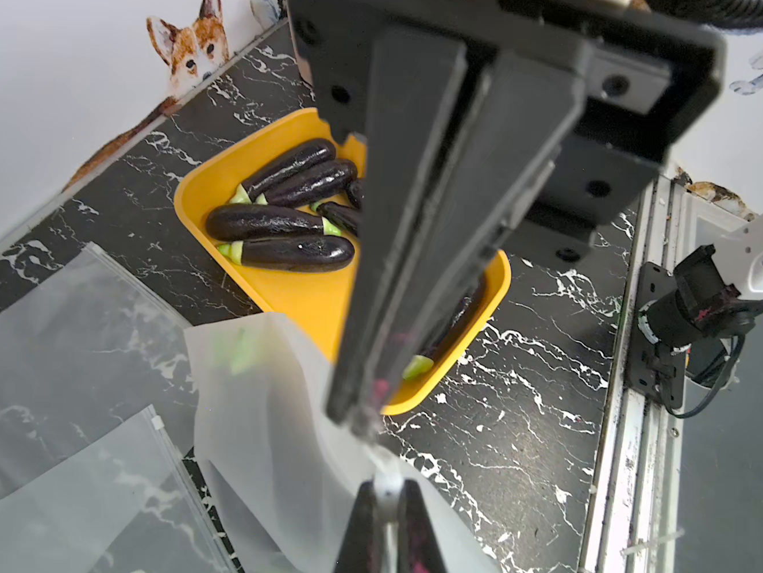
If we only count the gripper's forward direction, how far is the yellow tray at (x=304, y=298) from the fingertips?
It's 13.4 in.

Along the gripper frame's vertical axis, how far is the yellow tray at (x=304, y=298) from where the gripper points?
The gripper should go 5.3 in down.

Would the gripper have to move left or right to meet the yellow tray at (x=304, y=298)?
For the yellow tray at (x=304, y=298), it's left.

